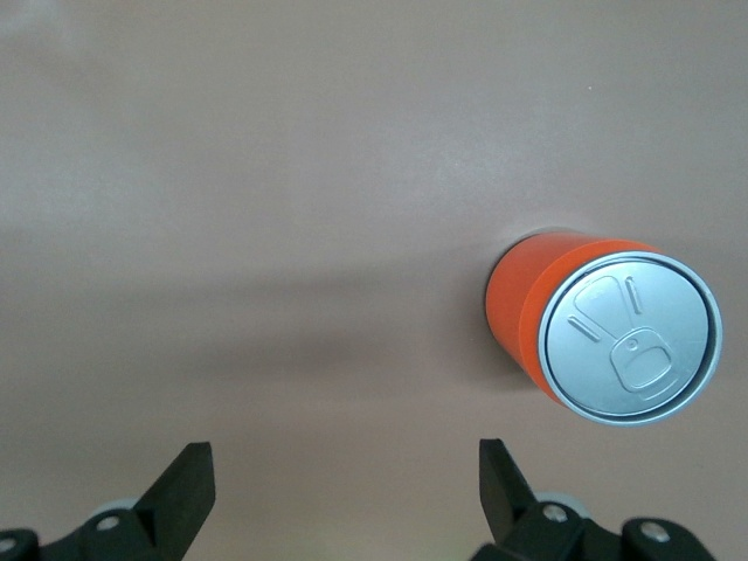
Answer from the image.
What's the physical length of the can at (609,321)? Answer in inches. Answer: 10.1 in
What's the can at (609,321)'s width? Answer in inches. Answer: 6.5 in
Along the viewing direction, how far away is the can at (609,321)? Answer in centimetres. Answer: 41.6 cm
